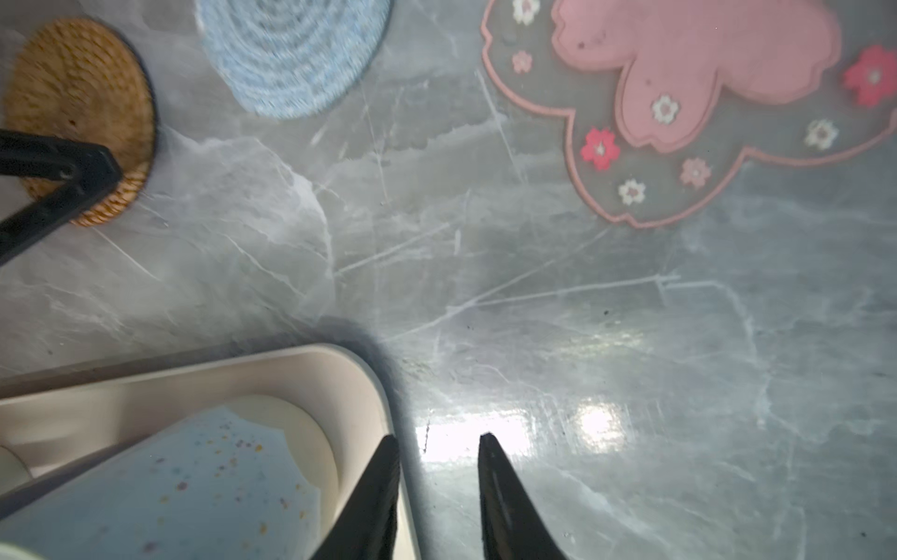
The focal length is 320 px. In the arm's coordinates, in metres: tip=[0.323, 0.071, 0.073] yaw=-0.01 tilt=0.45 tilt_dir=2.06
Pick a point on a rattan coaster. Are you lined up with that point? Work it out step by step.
Rattan coaster: pixel (79, 94)
Spot straight below the gripper: (462, 372)
Offset right in the image ≈ -0.217 m
Offset up in the image ≈ 0.138 m
Image right, in the arm's axes = (cos(yaw), sin(yaw)) = (cos(-0.01), sin(-0.01)) = (1.000, -0.010)
Image up, in the arm's axes = (-sin(yaw), cos(yaw)) = (0.010, 1.000)
Move = offset right × image right + offset up × image up = -0.217 × (1.000, -0.010) + 0.138 × (0.010, 1.000) = (-0.216, 0.140) m
Target = tip + move = (0.323, 0.071) + (-0.216, 0.140) = (0.107, 0.211) m
Distance to move = √((-0.216)² + 0.140²) = 0.257 m
Lined up (within 0.02 m)? 0.257 ≥ 0.02, so no
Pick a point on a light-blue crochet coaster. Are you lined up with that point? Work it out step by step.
Light-blue crochet coaster: pixel (291, 51)
Spot straight below the gripper: (462, 372)
Offset right in the image ≈ -0.083 m
Offset up in the image ≈ 0.146 m
Image right, in the arm's axes = (cos(yaw), sin(yaw)) = (cos(-0.01), sin(-0.01)) = (1.000, -0.010)
Image up, in the arm's axes = (-sin(yaw), cos(yaw)) = (0.010, 1.000)
Move = offset right × image right + offset up × image up = -0.083 × (1.000, -0.010) + 0.146 × (0.010, 1.000) = (-0.082, 0.147) m
Target = tip + move = (0.323, 0.071) + (-0.082, 0.147) = (0.241, 0.218) m
Distance to move = √((-0.082)² + 0.147²) = 0.168 m
Lined up (within 0.02 m)? 0.168 ≥ 0.02, so no
